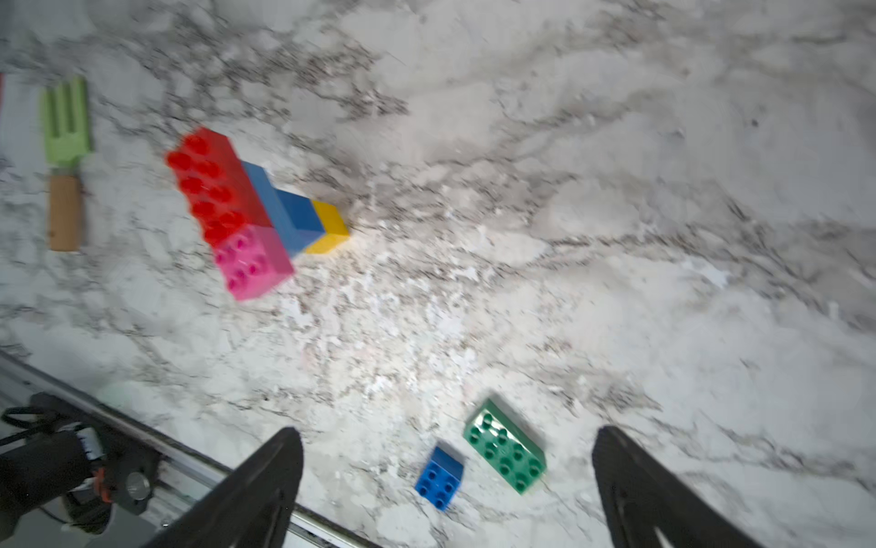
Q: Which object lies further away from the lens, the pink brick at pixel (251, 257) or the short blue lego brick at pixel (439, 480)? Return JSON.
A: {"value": "short blue lego brick"}
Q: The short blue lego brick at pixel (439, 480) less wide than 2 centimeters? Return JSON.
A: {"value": false}
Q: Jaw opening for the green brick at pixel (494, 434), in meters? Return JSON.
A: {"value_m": 0.035}
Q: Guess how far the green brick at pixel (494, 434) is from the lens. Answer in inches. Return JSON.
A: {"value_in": 9.7}
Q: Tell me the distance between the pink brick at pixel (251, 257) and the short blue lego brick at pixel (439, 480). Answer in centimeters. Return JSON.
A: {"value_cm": 21.9}
